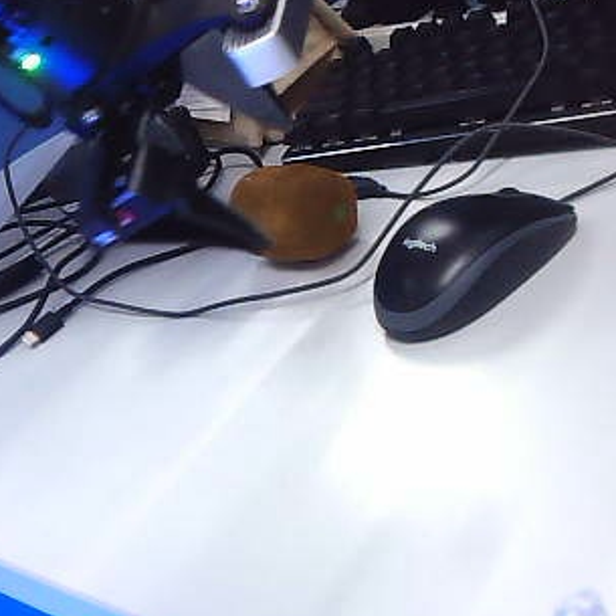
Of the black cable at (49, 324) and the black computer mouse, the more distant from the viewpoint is the black cable.
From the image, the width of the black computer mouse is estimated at 54 millimetres.
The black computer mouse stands 35 millimetres high.
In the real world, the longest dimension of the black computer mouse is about 96 millimetres.
